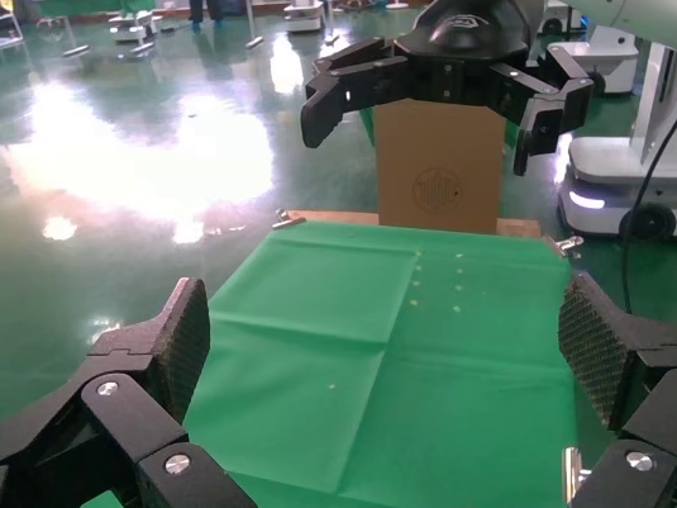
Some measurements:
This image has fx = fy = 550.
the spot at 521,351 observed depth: 80.7 centimeters.
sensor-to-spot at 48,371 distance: 181.1 centimeters.
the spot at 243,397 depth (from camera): 73.3 centimeters.
